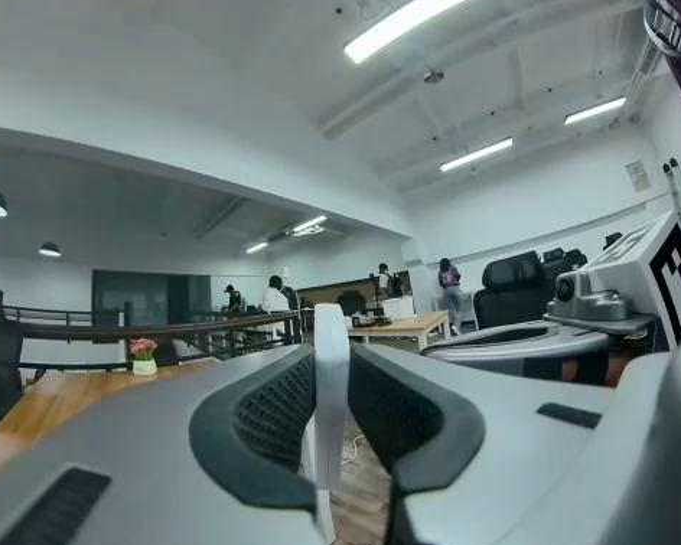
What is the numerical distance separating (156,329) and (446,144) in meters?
4.798

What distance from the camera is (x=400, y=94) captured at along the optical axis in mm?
2246

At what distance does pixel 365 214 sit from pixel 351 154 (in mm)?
1135

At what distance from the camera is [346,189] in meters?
3.213

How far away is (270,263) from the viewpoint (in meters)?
7.683

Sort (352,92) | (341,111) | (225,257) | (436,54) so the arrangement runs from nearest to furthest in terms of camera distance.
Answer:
(436,54) < (352,92) < (341,111) < (225,257)

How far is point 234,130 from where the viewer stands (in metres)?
1.775

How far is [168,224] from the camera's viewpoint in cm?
518.1

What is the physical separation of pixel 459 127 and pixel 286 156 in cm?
308.8

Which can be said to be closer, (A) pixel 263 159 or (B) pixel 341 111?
(A) pixel 263 159

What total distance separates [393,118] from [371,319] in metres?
3.050

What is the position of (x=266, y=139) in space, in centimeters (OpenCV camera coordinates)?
(-84.4, -149.8, 209.5)

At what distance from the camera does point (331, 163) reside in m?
2.989

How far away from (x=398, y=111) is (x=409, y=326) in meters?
3.091

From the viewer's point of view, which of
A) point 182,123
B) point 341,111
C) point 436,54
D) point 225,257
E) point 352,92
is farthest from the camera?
point 225,257

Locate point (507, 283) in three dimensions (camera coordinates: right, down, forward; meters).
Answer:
(0.964, 0.088, 1.107)

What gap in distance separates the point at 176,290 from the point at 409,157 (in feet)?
25.339

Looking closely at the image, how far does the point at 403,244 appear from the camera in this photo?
5273mm

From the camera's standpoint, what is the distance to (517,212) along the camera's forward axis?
3.932m

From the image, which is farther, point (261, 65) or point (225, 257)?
point (225, 257)

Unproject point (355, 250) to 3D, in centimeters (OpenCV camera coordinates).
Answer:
(43.7, -63.9, 621.5)

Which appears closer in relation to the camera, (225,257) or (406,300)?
(406,300)

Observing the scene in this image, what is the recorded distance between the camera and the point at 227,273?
683.1 cm
